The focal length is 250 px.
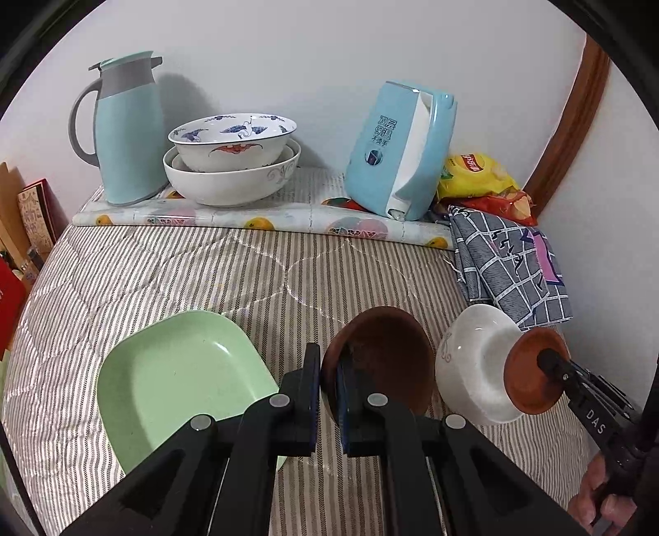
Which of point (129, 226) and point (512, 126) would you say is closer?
point (129, 226)

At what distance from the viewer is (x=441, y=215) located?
1.148 feet

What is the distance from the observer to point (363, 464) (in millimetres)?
158

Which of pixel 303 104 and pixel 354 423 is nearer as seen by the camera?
pixel 354 423

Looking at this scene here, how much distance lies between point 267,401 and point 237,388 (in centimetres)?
10.7

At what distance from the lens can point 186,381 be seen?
6.28 inches

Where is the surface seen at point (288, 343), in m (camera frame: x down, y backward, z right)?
(0.049, -0.211, -0.031)

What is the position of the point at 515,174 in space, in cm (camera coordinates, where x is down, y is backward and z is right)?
(-24.8, -40.5, 42.2)

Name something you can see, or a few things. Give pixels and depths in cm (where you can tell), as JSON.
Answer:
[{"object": "striped quilt", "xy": [247, 272], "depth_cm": 24.6}, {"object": "blue kettle", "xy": [404, 153], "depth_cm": 25.7}, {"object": "thermos jug", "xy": [124, 128]}, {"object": "dark brown bowl", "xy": [383, 363], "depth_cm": 13.1}]

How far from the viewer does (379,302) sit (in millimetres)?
255

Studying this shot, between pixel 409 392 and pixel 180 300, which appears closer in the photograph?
pixel 409 392

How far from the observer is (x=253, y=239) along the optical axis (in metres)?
0.274

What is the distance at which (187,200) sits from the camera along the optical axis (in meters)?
0.280

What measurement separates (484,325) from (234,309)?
0.784 feet

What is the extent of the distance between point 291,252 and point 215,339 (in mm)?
132

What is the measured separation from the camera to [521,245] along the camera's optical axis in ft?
0.955

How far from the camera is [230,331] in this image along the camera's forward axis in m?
0.171

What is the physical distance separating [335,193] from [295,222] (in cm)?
11.3
